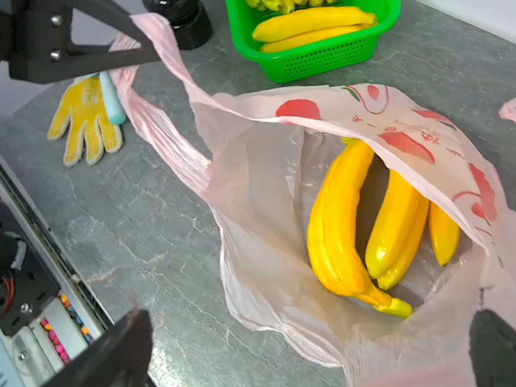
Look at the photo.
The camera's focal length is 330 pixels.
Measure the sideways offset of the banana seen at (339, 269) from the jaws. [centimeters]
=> Around 3.1 centimeters to the right.
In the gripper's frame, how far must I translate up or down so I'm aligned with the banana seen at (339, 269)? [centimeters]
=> Move 17.0 centimeters down.
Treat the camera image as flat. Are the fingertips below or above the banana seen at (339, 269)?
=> In the camera image, the fingertips are below the banana seen at (339, 269).
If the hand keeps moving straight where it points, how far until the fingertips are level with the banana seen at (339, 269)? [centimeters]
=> Around 18.6 centimeters forward.
